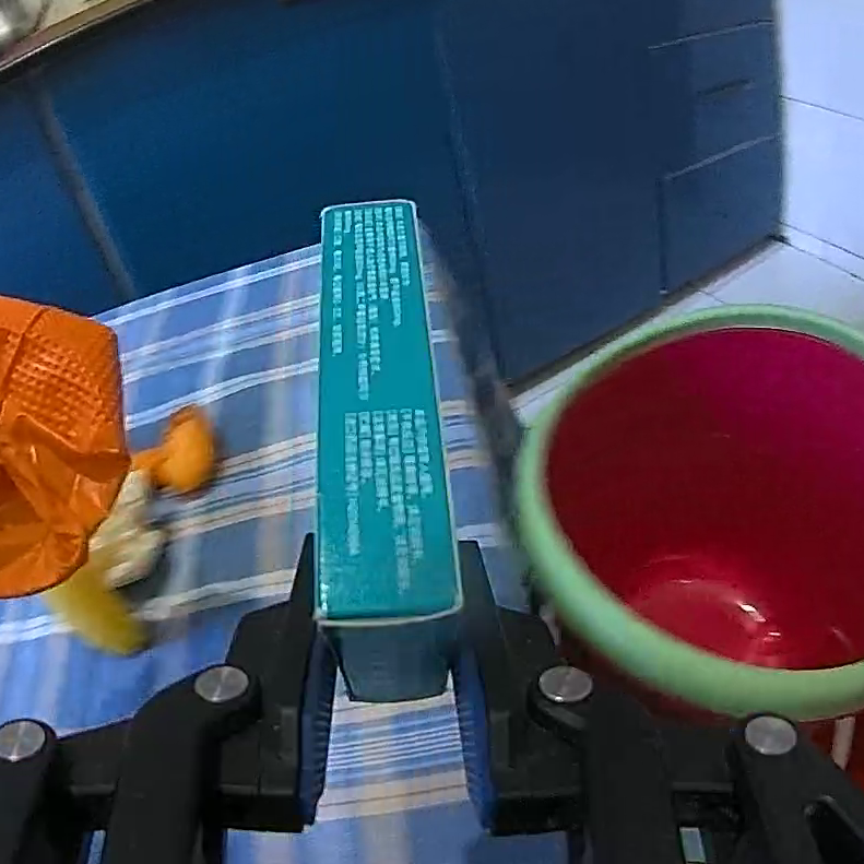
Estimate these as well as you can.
Q: Determine the physical width of the box near 382,416.
A: That'd be about 19 millimeters.
Q: How much distance separates the camera from the box near 382,416?
A: Estimated at 101 millimeters.
